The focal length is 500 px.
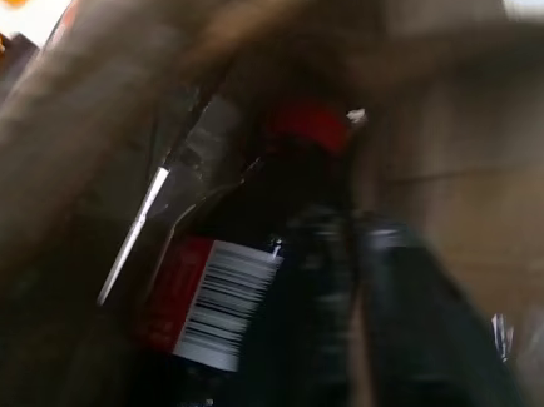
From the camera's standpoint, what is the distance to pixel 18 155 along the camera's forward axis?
0.294 ft

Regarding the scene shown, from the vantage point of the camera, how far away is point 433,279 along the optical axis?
0.238ft

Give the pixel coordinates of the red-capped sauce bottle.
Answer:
(223,288)

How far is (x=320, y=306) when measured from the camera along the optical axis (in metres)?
0.072

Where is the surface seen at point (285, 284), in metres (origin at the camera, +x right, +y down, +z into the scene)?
(0.002, 0.012, 0.076)

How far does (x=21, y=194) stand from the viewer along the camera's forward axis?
0.093 m

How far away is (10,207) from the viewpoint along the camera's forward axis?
3.69 inches

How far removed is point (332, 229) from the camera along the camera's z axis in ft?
0.271

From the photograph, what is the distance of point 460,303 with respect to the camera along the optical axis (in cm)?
7.2

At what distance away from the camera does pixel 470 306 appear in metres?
0.074
